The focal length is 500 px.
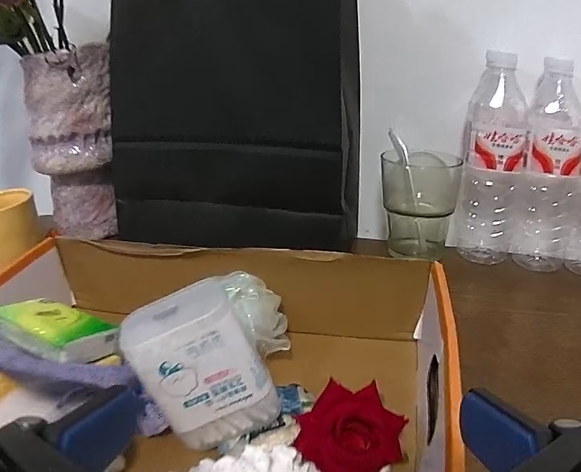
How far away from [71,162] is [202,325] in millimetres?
380

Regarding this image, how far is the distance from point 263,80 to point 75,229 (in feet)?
1.003

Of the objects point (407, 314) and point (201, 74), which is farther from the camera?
point (201, 74)

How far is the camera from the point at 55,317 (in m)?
0.277

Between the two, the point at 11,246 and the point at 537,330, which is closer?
the point at 537,330

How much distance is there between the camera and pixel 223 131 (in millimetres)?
479

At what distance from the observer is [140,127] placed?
50.3 centimetres

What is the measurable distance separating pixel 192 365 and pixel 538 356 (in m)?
0.270

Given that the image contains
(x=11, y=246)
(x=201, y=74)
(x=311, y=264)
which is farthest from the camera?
(x=11, y=246)

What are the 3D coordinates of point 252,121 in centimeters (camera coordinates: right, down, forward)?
(-3.6, -10.9, 46.6)

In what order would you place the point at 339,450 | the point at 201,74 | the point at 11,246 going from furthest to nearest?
the point at 11,246 → the point at 201,74 → the point at 339,450

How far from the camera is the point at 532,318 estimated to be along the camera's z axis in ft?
1.338

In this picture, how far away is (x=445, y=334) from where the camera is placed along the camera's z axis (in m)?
0.268

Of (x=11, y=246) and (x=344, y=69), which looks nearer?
(x=344, y=69)

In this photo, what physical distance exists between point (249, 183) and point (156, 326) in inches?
10.05

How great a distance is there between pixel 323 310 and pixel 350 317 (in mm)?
22

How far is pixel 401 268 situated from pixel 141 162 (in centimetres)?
30.3

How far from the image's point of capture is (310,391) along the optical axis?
331 millimetres

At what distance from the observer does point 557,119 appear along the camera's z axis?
0.441 m

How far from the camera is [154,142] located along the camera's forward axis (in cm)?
50.7

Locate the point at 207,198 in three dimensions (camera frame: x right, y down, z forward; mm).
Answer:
(-84, -38, 507)

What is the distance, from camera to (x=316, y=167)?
46.0cm

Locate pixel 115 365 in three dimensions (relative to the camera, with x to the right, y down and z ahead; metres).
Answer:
(-0.098, 0.071, 0.263)
